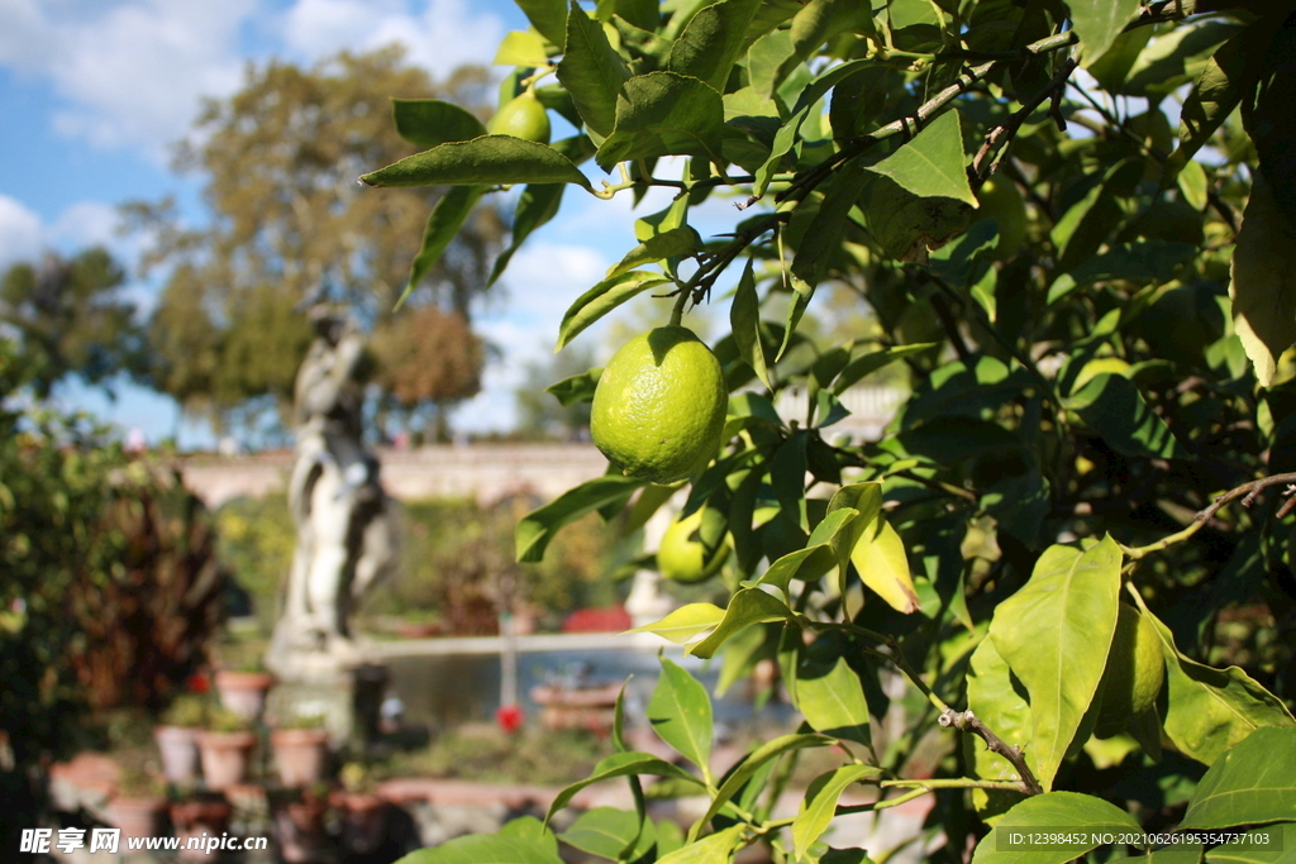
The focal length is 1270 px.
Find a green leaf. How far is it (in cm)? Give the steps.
Pixel: (1061, 643)
Edge pixels: (1061, 824), (1073, 547)
Size in the image = sqrt((1073 - 1061)^2 + (824 - 547)^2) = 277 px
Actual size ≈ 12.4 cm
Depth = focal length * actual size / size in the image = 1270 * 12.4 / 277 = 56.9 cm
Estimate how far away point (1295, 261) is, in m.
0.579
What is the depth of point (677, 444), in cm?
56.7
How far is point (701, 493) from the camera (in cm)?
64.1
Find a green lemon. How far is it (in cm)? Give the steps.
Pixel: (660, 406)
Edge pixels: (643, 478), (680, 327)
Size in the image = sqrt((680 - 643)^2 + (478 - 327)^2) = 155 px
Actual size ≈ 7.0 cm
Depth = focal length * actual size / size in the image = 1270 * 7.0 / 155 = 57.4 cm
